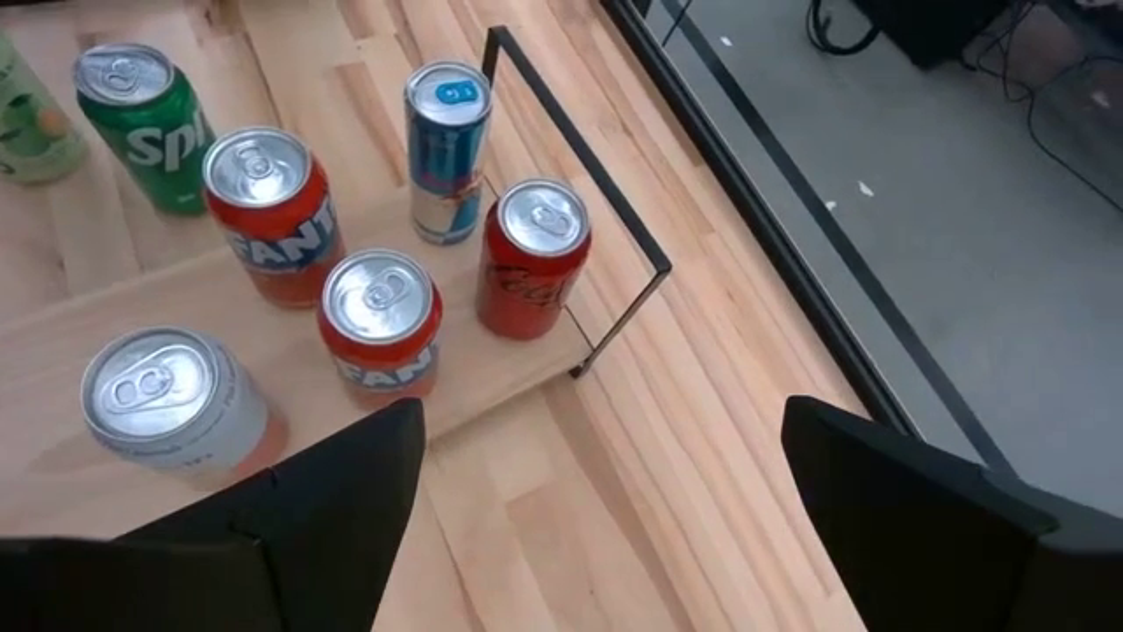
Question: If the gripper ignored the item closer to the image's top edge, which of the slim blue-and-silver can @ [446, 86] or the red can @ [536, 225] would it pick?
Answer: the red can

Question: Viewing this photo on a small screen that starts at the top and scrolls down, which of the slim blue-and-silver can @ [446, 86] or the silver-topped can @ [379, 313] comes into view first?
Answer: the slim blue-and-silver can

Question: From the viewpoint of someone looking out from the camera, is the silver-topped can @ [379, 313] on their right or left?
Answer: left

